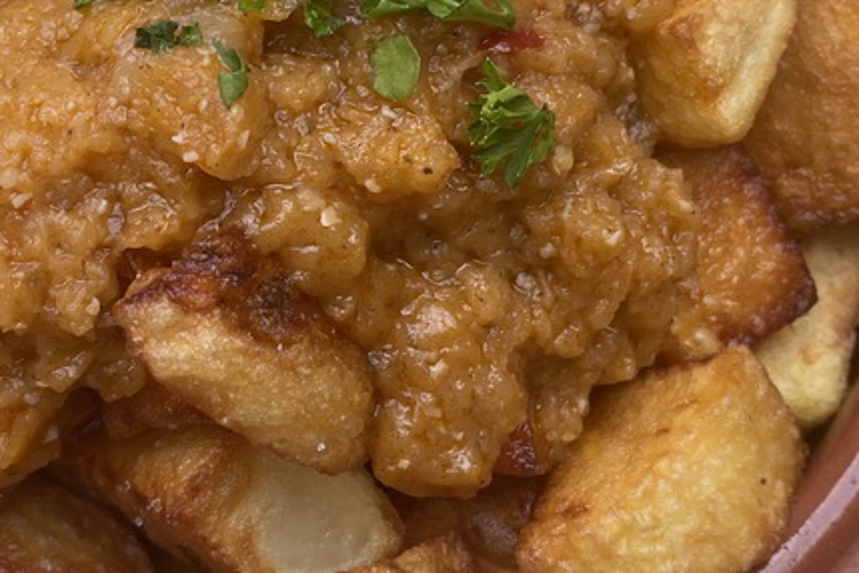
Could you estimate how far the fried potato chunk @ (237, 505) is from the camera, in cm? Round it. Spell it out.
Twenty centimetres
